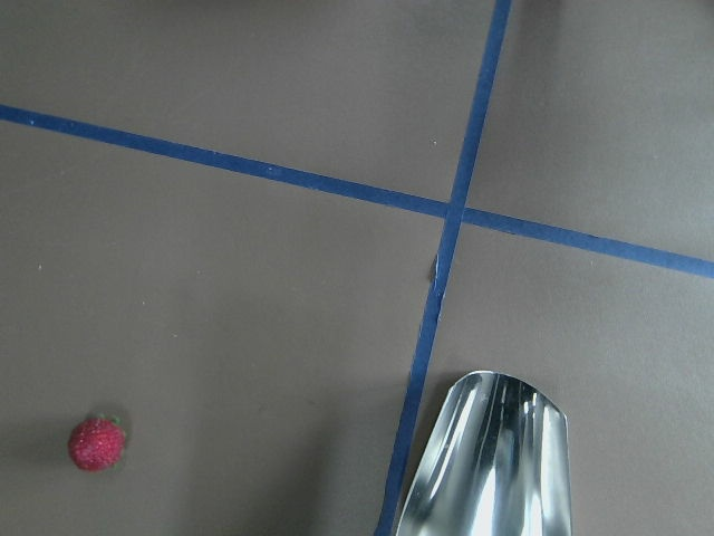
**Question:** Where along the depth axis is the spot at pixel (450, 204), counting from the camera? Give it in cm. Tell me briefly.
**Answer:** Along the camera's viewing axis, the spot at pixel (450, 204) is 33.1 centimeters out.

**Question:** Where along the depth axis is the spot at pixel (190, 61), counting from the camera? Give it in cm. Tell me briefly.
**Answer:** Along the camera's viewing axis, the spot at pixel (190, 61) is 34.1 centimeters out.

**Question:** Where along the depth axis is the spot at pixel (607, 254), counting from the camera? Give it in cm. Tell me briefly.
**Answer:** Along the camera's viewing axis, the spot at pixel (607, 254) is 32.6 centimeters out.

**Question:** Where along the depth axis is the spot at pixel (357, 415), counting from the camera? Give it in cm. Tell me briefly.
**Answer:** Along the camera's viewing axis, the spot at pixel (357, 415) is 32.7 centimeters out.

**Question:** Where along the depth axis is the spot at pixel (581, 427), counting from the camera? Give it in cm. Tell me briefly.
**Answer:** Along the camera's viewing axis, the spot at pixel (581, 427) is 32.2 centimeters out.

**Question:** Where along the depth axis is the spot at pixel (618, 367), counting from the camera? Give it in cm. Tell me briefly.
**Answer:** Along the camera's viewing axis, the spot at pixel (618, 367) is 32.2 centimeters out.

